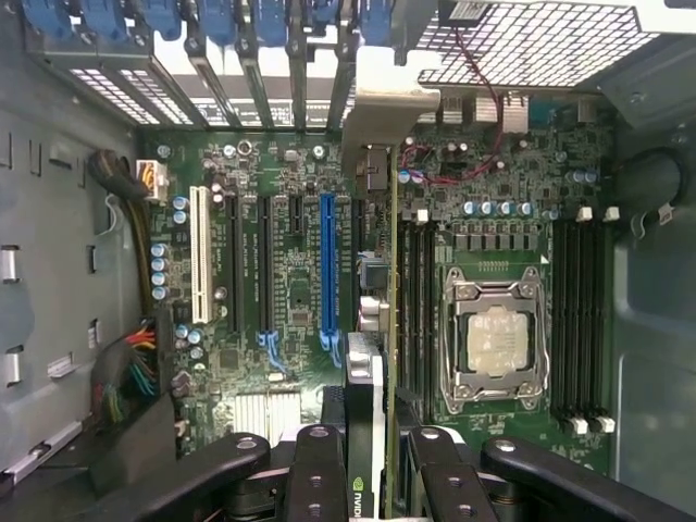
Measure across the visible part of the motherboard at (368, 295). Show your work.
Real span ≈ 30.9 cm
Edges: (153, 295), (607, 295)
Span in pixels = 607 − 153 = 454 px
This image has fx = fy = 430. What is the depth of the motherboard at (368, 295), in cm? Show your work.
Distance = focal length × real span / span in pixels = 430 × 30.9 / 454 = 29.3 cm
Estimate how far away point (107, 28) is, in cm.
15.9
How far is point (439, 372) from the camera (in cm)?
29.6
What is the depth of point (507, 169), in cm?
29.6
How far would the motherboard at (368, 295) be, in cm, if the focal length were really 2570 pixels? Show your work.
Distance = focal length × real span / span in pixels = 2570 × 30.9 / 454 = 174.9 cm
